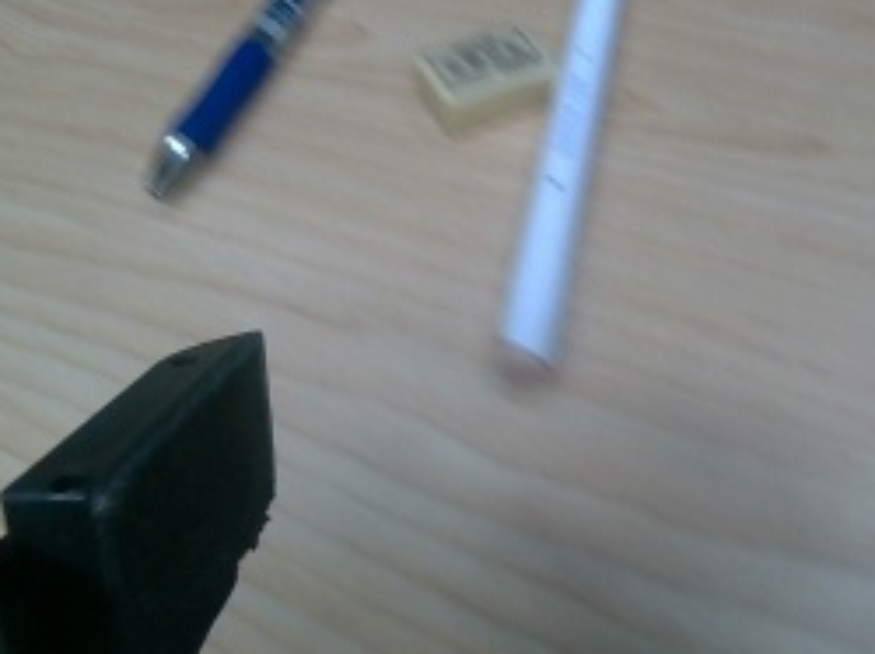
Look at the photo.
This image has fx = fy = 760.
**Question:** If the fingers spread to 1.6 cm, is the small pale eraser too wide for them?
1. Yes
2. No
**Answer:** 1

**Question:** Could you check if the blue pen seen at x=190, y=141 is to the left or right of the small pale eraser in this image?
1. right
2. left
**Answer:** 2

**Question:** Which direction, right or left, would a robot push the blue pen seen at x=190, y=141 to get it to the round white pen seen at x=533, y=327?
1. left
2. right
**Answer:** 2

**Question:** When the round white pen seen at x=533, y=327 is moved to the blue pen seen at x=190, y=141, is the motion up or down in the image?
1. down
2. up
**Answer:** 2

